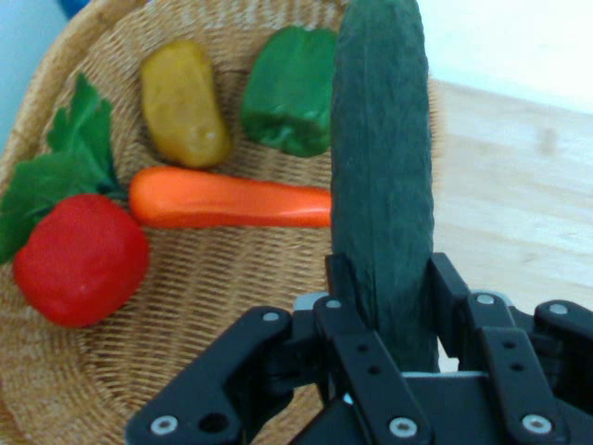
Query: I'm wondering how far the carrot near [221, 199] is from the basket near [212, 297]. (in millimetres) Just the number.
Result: 70
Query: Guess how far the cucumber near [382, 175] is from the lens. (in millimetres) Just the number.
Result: 166
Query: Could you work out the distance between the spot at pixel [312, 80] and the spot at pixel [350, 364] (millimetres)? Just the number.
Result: 287
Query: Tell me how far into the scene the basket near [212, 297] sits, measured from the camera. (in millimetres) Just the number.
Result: 394
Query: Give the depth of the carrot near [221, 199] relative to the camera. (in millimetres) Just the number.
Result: 379
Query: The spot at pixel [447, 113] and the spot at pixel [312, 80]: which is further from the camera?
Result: spot at pixel [447, 113]
